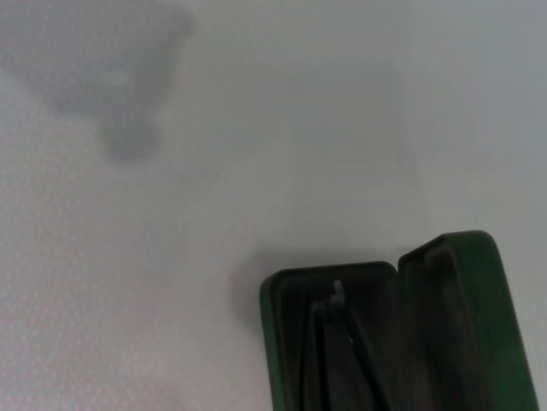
Could you estimate how far point (1, 166) is from the camera?
Options: 20.7cm | 14.7cm | 29.3cm
20.7cm

